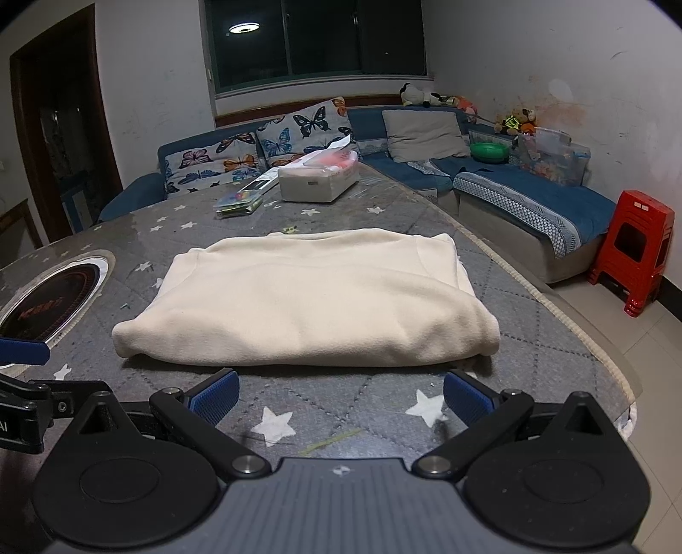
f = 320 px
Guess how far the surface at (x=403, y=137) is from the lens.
The depth at the surface at (x=403, y=137) is 1.996 m.
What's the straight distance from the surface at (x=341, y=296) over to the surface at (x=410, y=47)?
Measured point to point, the surface at (x=341, y=296) and the surface at (x=410, y=47) are 3.377 m apart.
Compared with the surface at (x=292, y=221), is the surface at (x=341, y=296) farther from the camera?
no
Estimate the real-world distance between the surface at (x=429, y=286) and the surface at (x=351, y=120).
The real-world distance between the surface at (x=429, y=286) and the surface at (x=351, y=120) is approximately 2.108 m.
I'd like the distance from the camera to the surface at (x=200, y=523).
The surface at (x=200, y=523) is at a depth of 0.036 m.
